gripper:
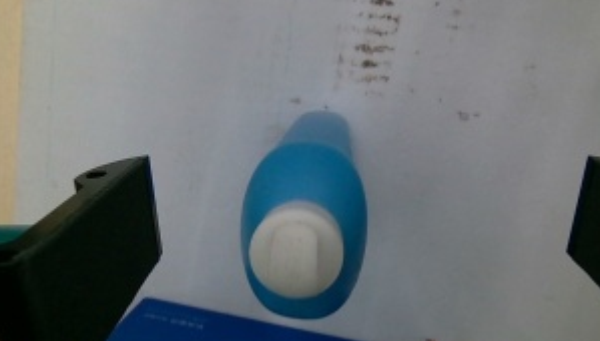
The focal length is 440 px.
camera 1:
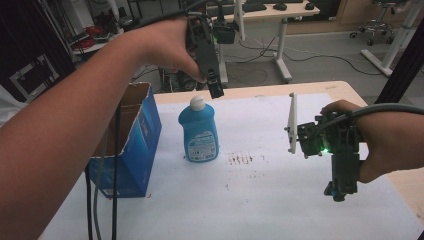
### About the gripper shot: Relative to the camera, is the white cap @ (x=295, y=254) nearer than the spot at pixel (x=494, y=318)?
yes

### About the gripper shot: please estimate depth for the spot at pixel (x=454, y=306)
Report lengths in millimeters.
Around 350 millimetres.

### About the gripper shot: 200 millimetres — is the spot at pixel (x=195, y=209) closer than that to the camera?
no

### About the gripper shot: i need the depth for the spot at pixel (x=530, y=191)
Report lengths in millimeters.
Its depth is about 326 millimetres.

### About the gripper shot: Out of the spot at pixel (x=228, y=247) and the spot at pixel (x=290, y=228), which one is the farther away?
The spot at pixel (x=228, y=247) is more distant.

